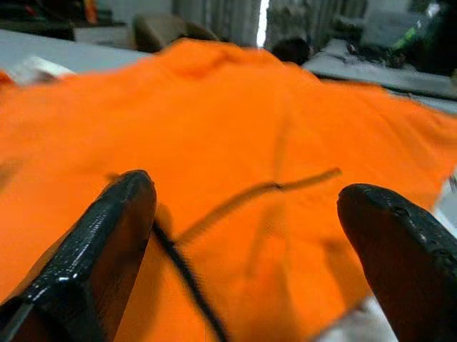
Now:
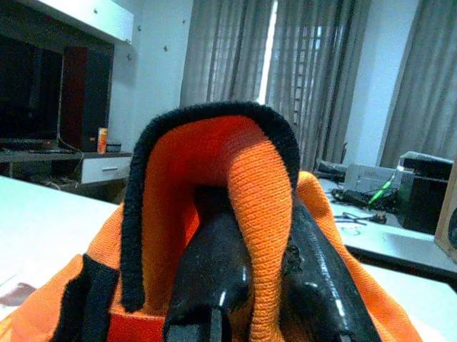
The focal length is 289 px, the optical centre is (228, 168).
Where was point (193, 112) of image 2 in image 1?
moved
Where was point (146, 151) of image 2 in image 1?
moved
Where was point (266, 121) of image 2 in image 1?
moved
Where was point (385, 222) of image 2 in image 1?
[401, 67]
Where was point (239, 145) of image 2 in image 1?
moved
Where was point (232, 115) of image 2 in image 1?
moved
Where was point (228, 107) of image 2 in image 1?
moved
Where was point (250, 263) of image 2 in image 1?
on the gripper
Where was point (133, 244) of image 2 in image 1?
moved
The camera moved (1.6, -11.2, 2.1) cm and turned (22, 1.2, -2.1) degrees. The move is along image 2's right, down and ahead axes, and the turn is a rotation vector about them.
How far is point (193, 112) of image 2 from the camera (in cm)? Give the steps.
In image 1: it moved, so can't triangulate
Depth ≈ 6.6 cm
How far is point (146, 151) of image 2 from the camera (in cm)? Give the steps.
In image 1: it moved, so can't triangulate
Depth ≈ 6.7 cm
